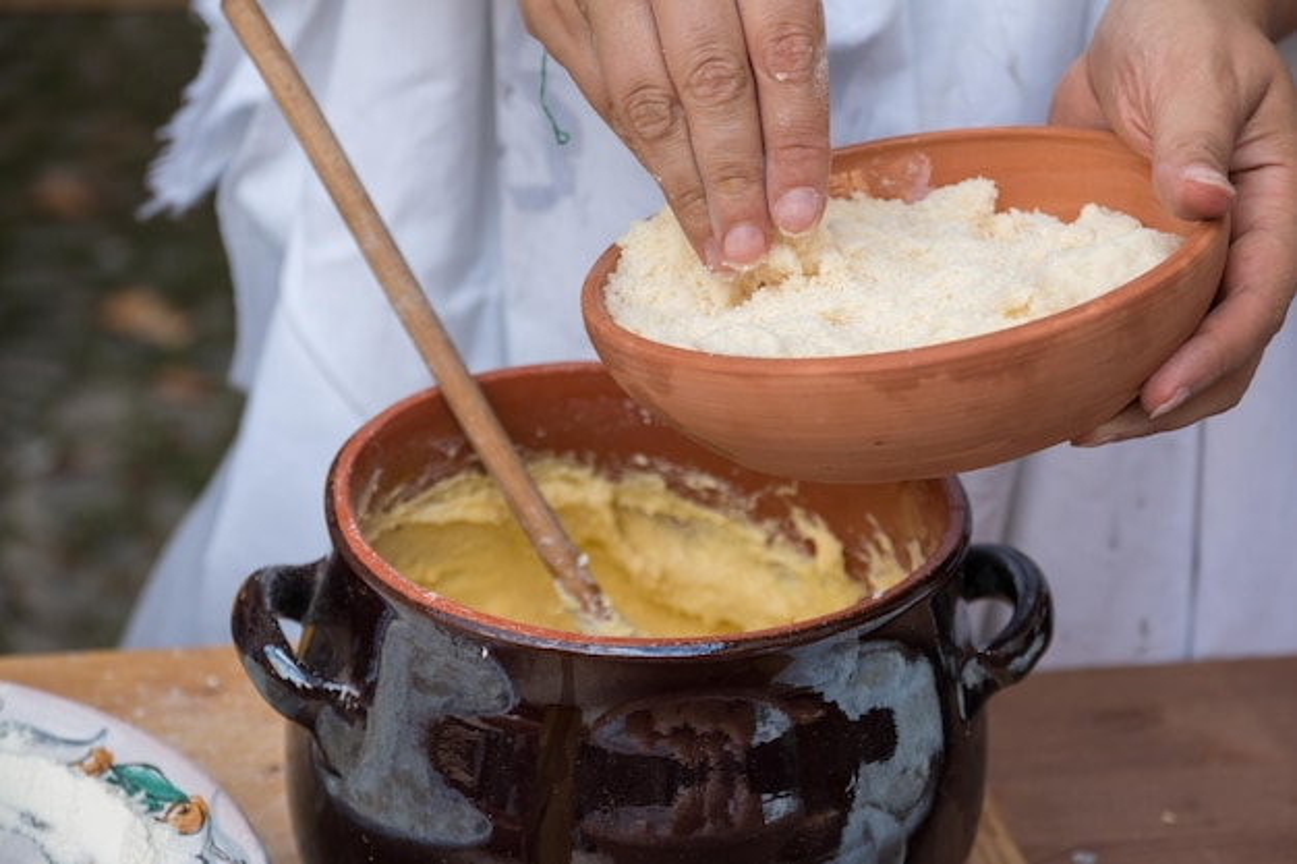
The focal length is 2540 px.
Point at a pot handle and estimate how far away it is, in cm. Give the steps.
Pixel: (1016, 632)
Opposite edges: (974, 713), (1014, 548)
Apparent span = sqrt((1014 - 974)**2 + (713 - 548)**2) = 170 px
True span ~ 4.6 cm
Distance from the camera = focal length * true span / apparent span = 2540 * 4.6 / 170 = 68.7 cm
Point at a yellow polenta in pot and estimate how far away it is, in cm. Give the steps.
Pixel: (628, 552)
Opposite edges: (363, 527), (906, 572)
Apparent span = sqrt((906 - 363)**2 + (572 - 527)**2) = 545 px
True span ~ 17.1 cm
Distance from the camera = focal length * true span / apparent span = 2540 * 17.1 / 545 = 79.7 cm
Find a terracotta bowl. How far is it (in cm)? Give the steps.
Pixel: (962, 371)
Opposite edges: (670, 421), (1223, 241)
Apparent span = sqrt((1223 - 670)**2 + (421 - 241)**2) = 582 px
True span ~ 14.3 cm
Distance from the camera = focal length * true span / apparent span = 2540 * 14.3 / 582 = 62.4 cm
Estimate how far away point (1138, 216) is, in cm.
69.2
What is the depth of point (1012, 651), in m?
0.686
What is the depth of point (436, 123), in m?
0.920
